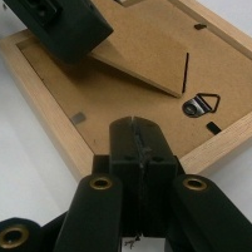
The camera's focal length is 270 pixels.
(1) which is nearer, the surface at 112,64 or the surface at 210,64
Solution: surface at 112,64
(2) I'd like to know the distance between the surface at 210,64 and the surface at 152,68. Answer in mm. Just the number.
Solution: 36
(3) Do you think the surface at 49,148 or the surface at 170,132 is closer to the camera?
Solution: surface at 170,132
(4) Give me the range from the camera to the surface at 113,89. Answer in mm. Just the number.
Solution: 133
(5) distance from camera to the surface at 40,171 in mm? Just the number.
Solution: 135
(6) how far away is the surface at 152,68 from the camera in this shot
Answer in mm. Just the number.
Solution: 129
